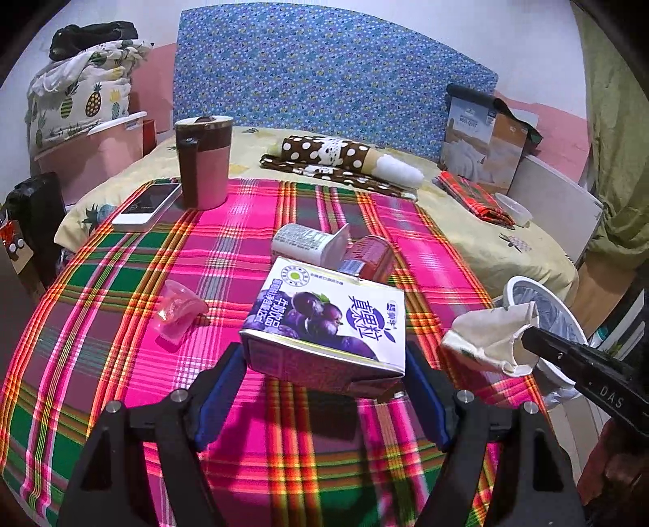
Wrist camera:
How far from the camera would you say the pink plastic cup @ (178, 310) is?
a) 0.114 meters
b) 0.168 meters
b)

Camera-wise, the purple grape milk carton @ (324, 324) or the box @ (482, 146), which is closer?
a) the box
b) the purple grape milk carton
b)

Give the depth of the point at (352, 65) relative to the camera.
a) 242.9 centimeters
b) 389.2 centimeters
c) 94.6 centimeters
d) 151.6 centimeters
c)

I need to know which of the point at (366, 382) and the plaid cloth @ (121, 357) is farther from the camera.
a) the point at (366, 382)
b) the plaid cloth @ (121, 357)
b)

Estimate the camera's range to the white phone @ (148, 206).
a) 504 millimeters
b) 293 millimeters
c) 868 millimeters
b)

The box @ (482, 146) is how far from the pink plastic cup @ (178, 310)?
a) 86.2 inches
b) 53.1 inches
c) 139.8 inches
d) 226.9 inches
b)

